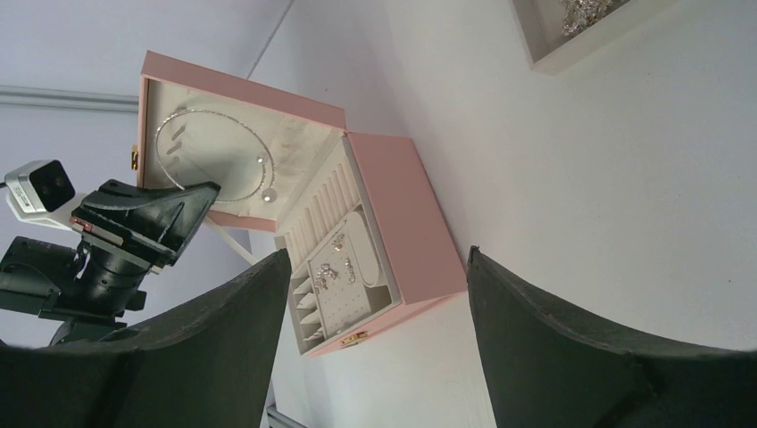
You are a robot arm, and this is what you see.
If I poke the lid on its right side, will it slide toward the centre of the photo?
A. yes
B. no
B.
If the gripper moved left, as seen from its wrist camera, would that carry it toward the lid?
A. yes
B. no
A.
